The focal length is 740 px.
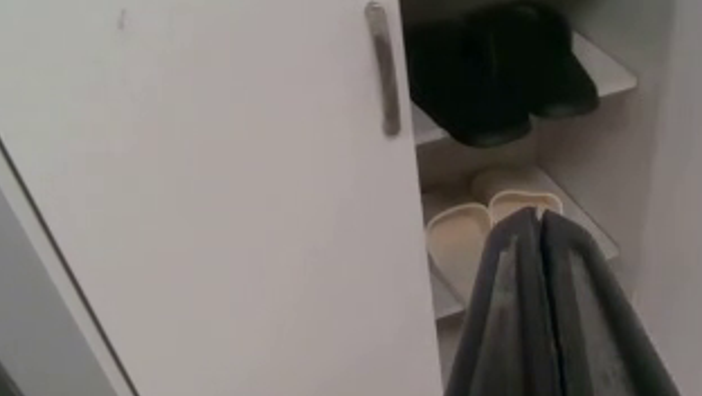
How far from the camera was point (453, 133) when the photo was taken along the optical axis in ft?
1.99

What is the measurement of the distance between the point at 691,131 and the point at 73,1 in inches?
18.46

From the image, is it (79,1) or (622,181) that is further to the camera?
(622,181)

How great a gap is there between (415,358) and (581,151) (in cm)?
30.8

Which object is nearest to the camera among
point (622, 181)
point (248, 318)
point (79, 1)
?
point (79, 1)

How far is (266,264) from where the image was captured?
545 mm

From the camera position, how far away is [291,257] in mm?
548

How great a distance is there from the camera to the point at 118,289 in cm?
52.6

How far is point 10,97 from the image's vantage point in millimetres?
443

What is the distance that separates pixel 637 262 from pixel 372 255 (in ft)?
1.08

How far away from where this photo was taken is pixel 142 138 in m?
0.47

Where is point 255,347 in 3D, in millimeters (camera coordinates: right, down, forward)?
(-72, 117, 583)

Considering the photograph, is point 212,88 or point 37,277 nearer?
point 212,88

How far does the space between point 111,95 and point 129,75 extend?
1.6cm

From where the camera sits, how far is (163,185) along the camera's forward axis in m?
0.49

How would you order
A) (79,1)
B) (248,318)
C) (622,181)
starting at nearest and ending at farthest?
(79,1) < (248,318) < (622,181)

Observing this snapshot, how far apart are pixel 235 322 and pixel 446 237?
0.29 metres

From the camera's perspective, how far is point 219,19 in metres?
0.45

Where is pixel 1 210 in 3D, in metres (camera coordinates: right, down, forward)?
(-0.327, 0.015, 0.767)

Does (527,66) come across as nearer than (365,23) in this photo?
No

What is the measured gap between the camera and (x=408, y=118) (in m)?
0.51

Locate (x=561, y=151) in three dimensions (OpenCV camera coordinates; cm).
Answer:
(24.1, -5.4, 82.5)

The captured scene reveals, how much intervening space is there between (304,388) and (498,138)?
10.38 inches
